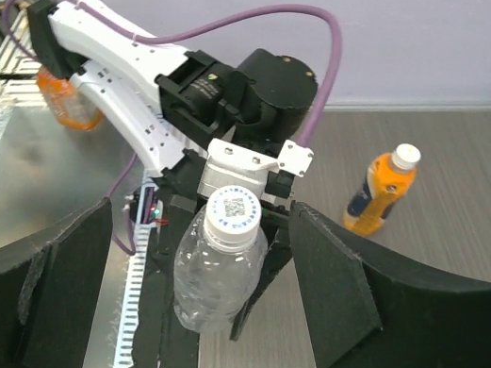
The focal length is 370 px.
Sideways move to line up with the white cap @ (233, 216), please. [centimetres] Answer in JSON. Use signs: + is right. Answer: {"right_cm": 1.7}
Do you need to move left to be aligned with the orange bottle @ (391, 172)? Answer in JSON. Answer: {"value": false}
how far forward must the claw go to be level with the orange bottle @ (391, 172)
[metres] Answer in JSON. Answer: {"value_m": 0.230}
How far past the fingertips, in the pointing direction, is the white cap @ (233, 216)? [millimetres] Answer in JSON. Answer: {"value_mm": 22}
